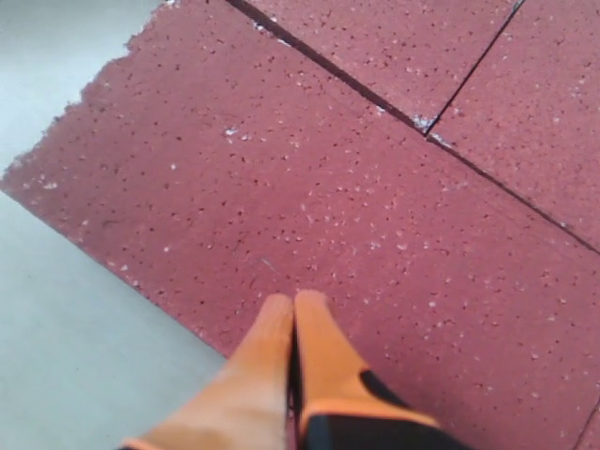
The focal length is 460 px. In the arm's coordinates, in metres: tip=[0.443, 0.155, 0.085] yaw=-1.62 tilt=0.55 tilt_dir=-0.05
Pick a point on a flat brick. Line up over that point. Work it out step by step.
Flat brick: pixel (282, 187)
Going straight down, the gripper lands at: (293, 317)
Error right in the picture ≈ -0.006 m
Error up in the picture ≈ 0.051 m
Picture right, in the arm's axes = (cos(yaw), sin(yaw)) = (cos(-1.62), sin(-1.62)) = (-0.049, -0.999)
Picture up, in the arm's axes = (-sin(yaw), cos(yaw)) = (0.999, -0.049)
Move = error right × picture right + error up × picture up = -0.006 × (-0.049, -0.999) + 0.051 × (0.999, -0.049) = (0.051, 0.003) m
Target = tip + move = (0.443, 0.155) + (0.051, 0.003) = (0.494, 0.158) m
Length of the move = √(0.051² + 0.003²) = 0.051 m
Lined up before the move (within 0.02 m)? 0.051 ≥ 0.02, so no
